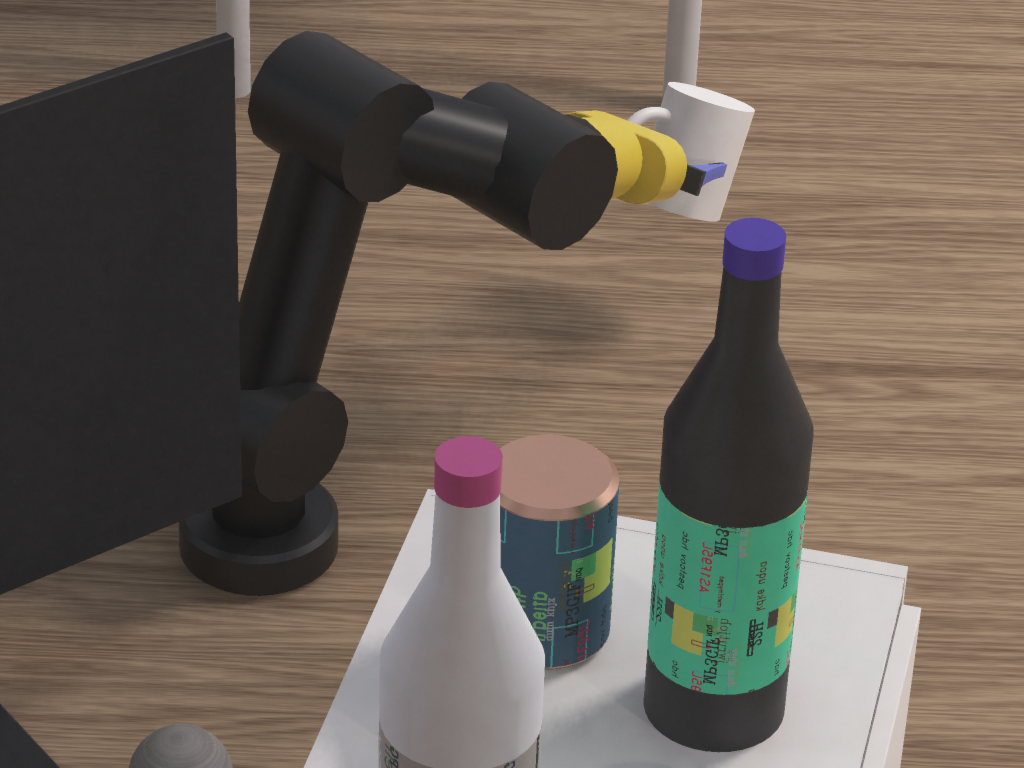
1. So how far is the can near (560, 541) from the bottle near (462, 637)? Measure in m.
0.27 m
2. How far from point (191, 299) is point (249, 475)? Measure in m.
0.20 m
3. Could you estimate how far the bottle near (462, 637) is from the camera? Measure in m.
1.51 m
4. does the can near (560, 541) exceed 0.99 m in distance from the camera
yes
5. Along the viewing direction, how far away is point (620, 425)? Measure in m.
2.50 m
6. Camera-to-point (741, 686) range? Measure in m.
1.75 m
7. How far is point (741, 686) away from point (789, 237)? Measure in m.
1.01 m
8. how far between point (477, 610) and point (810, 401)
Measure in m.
1.06 m
